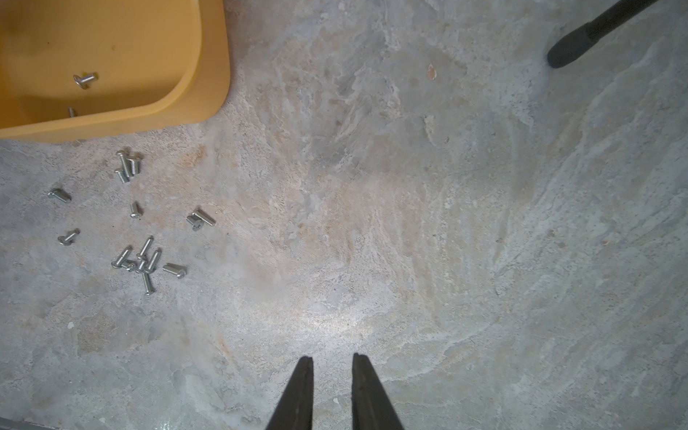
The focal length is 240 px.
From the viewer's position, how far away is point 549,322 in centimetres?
22.8

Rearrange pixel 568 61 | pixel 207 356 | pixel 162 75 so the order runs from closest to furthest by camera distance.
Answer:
1. pixel 568 61
2. pixel 162 75
3. pixel 207 356

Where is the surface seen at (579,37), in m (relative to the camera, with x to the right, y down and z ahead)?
(0.166, -0.116, 0.188)

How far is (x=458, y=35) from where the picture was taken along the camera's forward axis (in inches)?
8.45

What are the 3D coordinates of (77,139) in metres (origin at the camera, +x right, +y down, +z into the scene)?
(-0.251, -0.066, 0.223)

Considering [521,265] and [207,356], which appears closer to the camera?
[521,265]

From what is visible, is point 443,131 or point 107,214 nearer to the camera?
point 443,131

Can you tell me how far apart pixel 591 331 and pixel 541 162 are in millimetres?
151

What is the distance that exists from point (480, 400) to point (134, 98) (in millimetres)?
431

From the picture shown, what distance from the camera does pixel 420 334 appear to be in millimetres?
235

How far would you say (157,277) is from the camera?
0.809 feet

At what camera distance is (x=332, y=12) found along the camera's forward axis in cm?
21.9

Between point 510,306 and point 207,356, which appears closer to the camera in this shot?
point 510,306

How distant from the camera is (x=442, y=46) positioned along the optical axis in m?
0.216

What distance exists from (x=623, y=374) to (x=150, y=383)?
18.63 inches

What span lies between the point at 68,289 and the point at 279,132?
288 mm

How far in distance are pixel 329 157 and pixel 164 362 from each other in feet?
0.893

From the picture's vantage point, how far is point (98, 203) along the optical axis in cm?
24.5

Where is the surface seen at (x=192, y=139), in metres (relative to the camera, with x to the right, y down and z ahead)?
(-0.147, -0.067, 0.234)

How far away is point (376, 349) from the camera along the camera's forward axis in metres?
0.238

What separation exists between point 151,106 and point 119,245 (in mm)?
166

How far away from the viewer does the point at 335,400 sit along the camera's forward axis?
24.4 centimetres

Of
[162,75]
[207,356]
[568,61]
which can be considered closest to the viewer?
[568,61]
